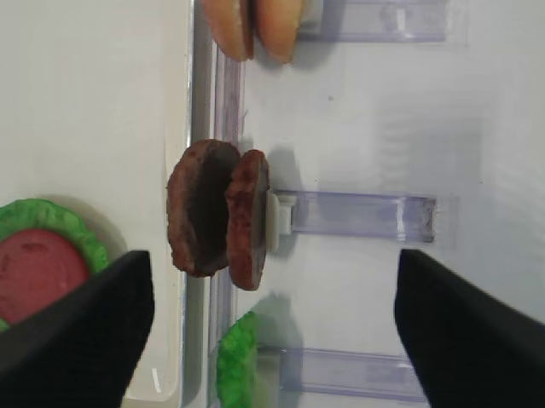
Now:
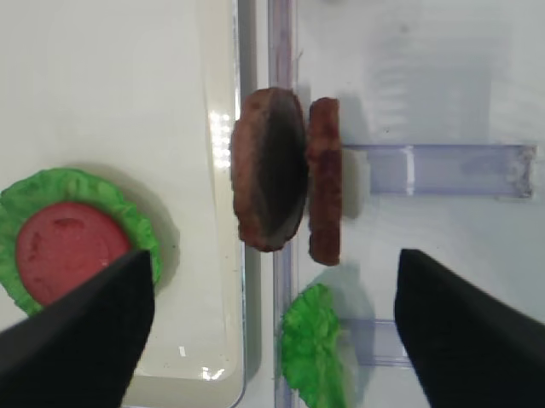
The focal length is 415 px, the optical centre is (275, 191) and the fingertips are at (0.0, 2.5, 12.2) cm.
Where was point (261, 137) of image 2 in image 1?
[194, 179]
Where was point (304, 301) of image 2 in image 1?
[239, 328]
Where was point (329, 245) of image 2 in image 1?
[242, 270]
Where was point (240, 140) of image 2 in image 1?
[175, 181]
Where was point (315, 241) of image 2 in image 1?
[231, 266]
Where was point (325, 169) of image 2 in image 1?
[238, 206]
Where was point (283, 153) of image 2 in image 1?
[217, 194]
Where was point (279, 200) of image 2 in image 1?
[210, 233]
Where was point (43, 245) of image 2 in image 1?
[11, 266]
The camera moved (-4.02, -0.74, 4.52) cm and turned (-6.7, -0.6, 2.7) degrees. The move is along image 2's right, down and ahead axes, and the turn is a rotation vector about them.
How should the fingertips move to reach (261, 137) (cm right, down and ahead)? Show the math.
Match in image 1: (194, 179)
Lens distortion: small
Corrected for the turn = (194, 179) rotated by (6.7, 0.6, -2.7) degrees = (196, 134)
Parallax in x = 196 - 261 = -65 px
Pixels from centre = 196 - 275 = -79 px
Depth = (focal length · move right - pixels from centre · move ahead) / parallax = (415 · (-4.02) - (-79) · 4.52) / (-65) = (-1668.3 - (-357.08)) / (-65) = -1311.22 / (-65) = 20.2 cm
Right of the camera = (x - centre x) · depth / focal length = (261 - 275) · 20.2 / 415 = -0.7 cm
Down from the camera = (y - centre y) · depth / focal length = (137 - 191) · 20.2 / 415 = -2.6 cm
Offset = (right, down, depth) - fingertips = (-0.7, -2.6, 20.2) - (0.0, 2.5, 12.2) = (-0.7, -5.1, 8.0) cm
Is that point where the fingertips would close? no
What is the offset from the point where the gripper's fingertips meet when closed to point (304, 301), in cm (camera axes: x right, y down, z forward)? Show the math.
Match in image 1: (239, 328)
Lens distortion: small
Corrected for the turn = (239, 328) rotated by (6.7, 0.6, -2.7) degrees = (250, 277)
Parallax in x = 250 - 304 = -54 px
Pixels from centre = 250 - 275 = -25 px
Depth = (focal length · move right - pixels from centre · move ahead) / parallax = (415 · (-4.02) - (-25) · 4.52) / (-54) = (-1668.3 - (-113)) / (-54) = -1555.3 / (-54) = 28.8 cm
Right of the camera = (x - centre x) · depth / focal length = (304 - 275) · 28.8 / 415 = 2.0 cm
Down from the camera = (y - centre y) · depth / focal length = (301 - 191) · 28.8 / 415 = 7.6 cm
Offset = (right, down, depth) - fingertips = (2.0, 7.6, 28.8) - (0.0, 2.5, 12.2) = (2.0, 5.1, 16.6) cm
Is that point where the fingertips would close? no
